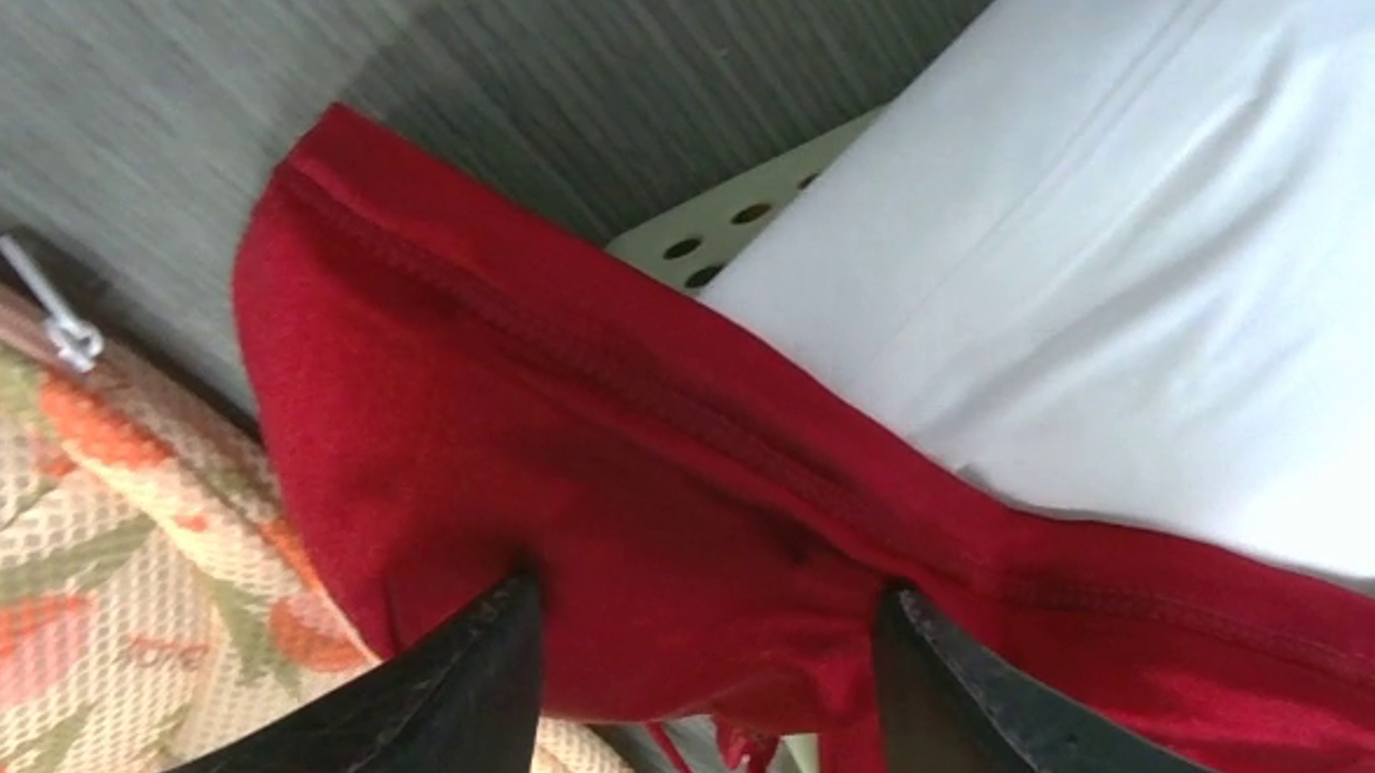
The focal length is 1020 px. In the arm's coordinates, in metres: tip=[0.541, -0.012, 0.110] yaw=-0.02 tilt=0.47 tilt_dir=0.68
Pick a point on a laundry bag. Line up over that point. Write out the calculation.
Laundry bag: pixel (45, 614)
Spot straight below the gripper: (705, 599)
Error right in the image ≈ -0.104 m
Error up in the image ≈ -0.027 m
Image right, in the arm's axes = (cos(yaw), sin(yaw)) = (cos(-0.02), sin(-0.02)) = (1.000, -0.020)
Image up, in the arm's axes = (-sin(yaw), cos(yaw)) = (0.020, 1.000)
Move = error right × image right + error up × image up = -0.104 × (1.000, -0.020) + (-0.027) × (0.020, 1.000) = (-0.105, -0.025) m
New position = tip + move = (0.541, -0.012) + (-0.105, -0.025) = (0.436, -0.037) m
Distance to move = √((-0.105)² + (-0.025)²) = 0.108 m
Already lined up (within 0.02 m)? 0.108 ≥ 0.02, so no
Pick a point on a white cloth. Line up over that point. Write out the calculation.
White cloth: pixel (1259, 263)
Spot straight below the gripper: (705, 599)
Error right in the image ≈ 0.076 m
Error up in the image ≈ 0.046 m
Image right, in the arm's axes = (cos(yaw), sin(yaw)) = (cos(-0.02), sin(-0.02)) = (1.000, -0.020)
Image up, in the arm's axes = (-sin(yaw), cos(yaw)) = (0.020, 1.000)
Move = error right × image right + error up × image up = 0.076 × (1.000, -0.020) + 0.046 × (0.020, 1.000) = (0.077, 0.044) m
New position = tip + move = (0.541, -0.012) + (0.077, 0.044) = (0.618, 0.032) m
Distance to move = √(0.077² + 0.044²) = 0.089 m
Already lined up (within 0.02 m)? 0.089 ≥ 0.02, so no
